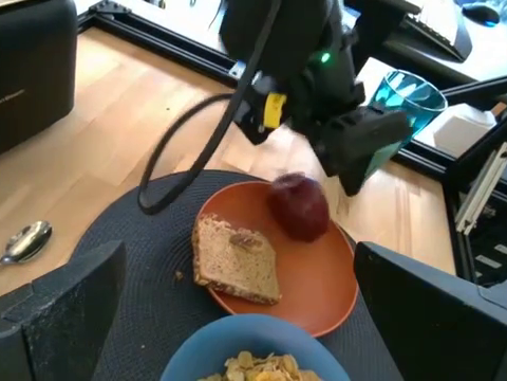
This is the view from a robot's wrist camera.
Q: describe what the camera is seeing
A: A wooden table with a slice of bread and a dark red fruit on an orange plate, a blue bowl of cereal in front, a spoon to the left, and a black robot arm reaching in from above.
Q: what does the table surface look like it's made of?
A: It looks like light-colored wood.
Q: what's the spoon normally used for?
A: eating or stirring food
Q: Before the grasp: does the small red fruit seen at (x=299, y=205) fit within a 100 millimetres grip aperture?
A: Yes.
